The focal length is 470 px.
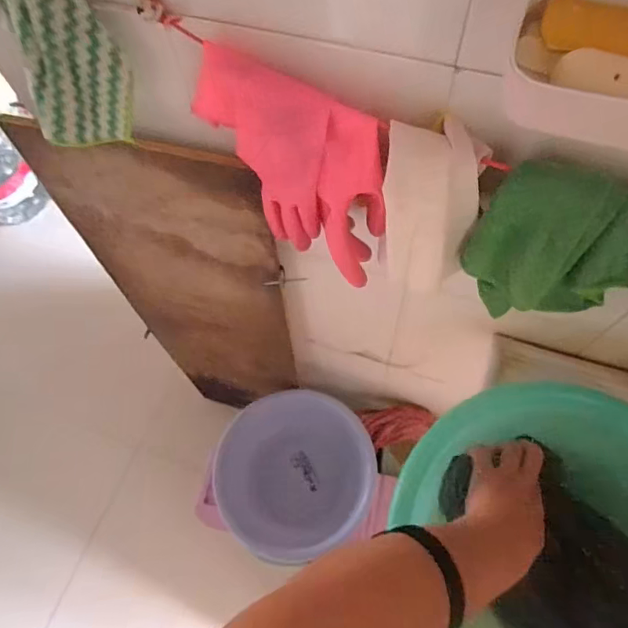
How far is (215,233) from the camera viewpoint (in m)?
0.632

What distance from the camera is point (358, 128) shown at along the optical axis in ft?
1.225

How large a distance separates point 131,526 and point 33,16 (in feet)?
4.856

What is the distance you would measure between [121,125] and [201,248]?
22.4 centimetres

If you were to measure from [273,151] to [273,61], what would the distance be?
0.073 m

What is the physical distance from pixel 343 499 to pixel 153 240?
0.693 meters

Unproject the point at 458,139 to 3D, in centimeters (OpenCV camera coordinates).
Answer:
(10.9, -13.1, 34.9)

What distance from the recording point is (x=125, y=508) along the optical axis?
151.2 centimetres

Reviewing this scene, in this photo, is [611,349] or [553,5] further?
[611,349]

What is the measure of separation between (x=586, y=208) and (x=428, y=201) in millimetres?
116

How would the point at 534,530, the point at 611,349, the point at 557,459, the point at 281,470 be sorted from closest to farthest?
the point at 534,530
the point at 557,459
the point at 611,349
the point at 281,470

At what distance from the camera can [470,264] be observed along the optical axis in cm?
42.7

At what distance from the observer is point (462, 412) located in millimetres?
544

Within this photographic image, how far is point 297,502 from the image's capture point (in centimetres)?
104.4

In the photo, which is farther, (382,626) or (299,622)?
(382,626)

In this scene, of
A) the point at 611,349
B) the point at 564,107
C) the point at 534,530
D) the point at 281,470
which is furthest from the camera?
the point at 281,470

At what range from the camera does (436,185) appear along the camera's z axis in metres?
0.365

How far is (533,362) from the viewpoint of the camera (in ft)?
2.100

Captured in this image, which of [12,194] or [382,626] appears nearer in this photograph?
[382,626]

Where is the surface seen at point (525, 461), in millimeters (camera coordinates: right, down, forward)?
(231, 160, 516)

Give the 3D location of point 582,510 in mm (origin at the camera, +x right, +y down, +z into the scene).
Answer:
(305, 223, 538)

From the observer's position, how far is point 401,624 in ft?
1.016

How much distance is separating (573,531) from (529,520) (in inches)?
4.07
